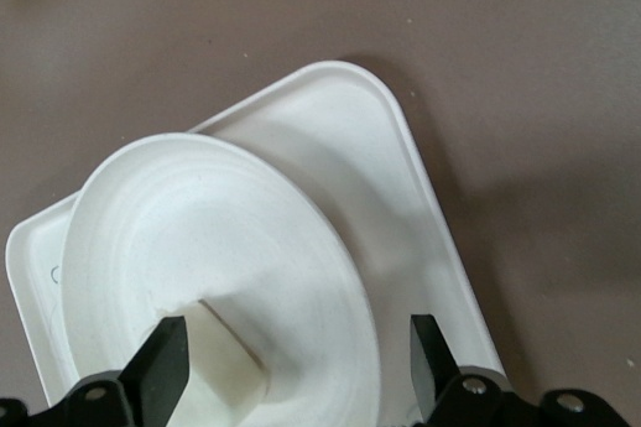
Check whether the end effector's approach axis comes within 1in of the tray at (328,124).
No
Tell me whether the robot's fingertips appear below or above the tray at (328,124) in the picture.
Below
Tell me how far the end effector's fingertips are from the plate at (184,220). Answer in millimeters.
117
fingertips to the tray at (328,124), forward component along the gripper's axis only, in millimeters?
59
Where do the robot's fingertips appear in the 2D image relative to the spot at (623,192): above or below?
Below
